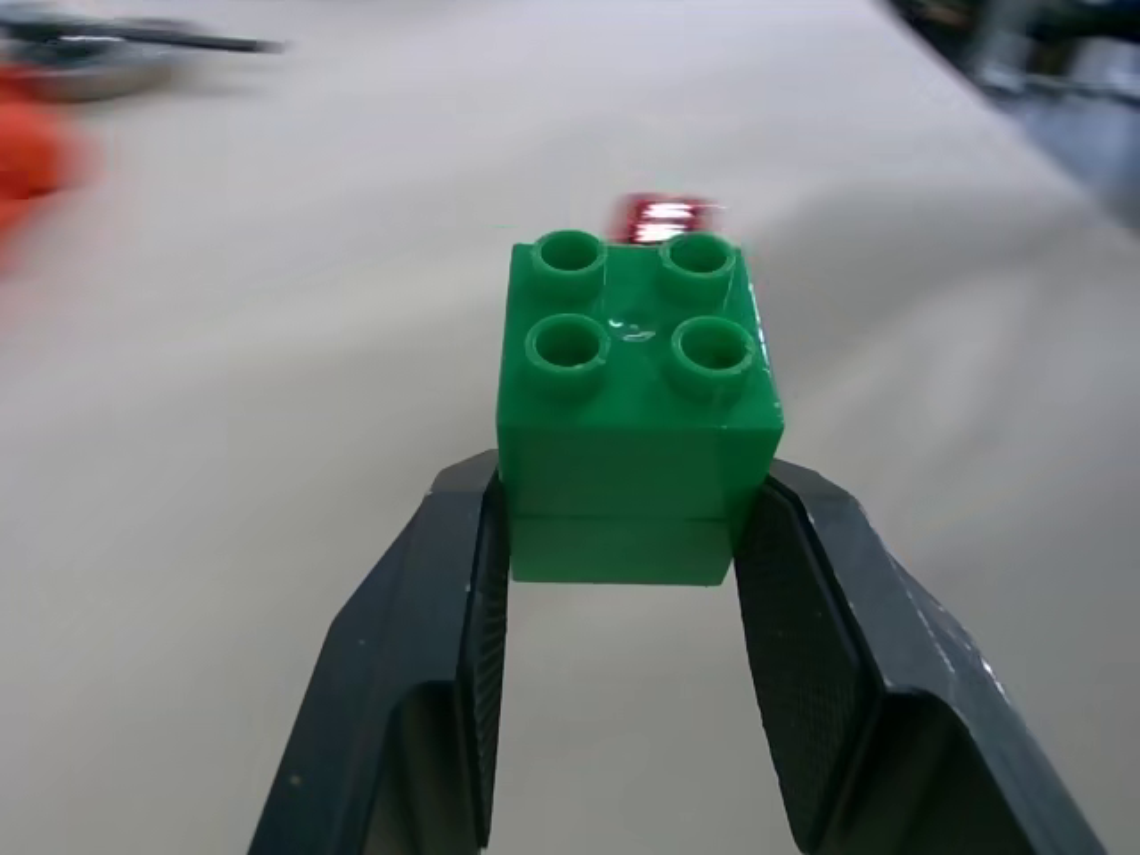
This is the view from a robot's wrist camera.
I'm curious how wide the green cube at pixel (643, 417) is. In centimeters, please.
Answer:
3.2 centimeters
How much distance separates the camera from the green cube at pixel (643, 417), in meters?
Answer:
0.080 meters
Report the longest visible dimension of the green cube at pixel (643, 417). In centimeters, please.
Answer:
4.7 centimeters
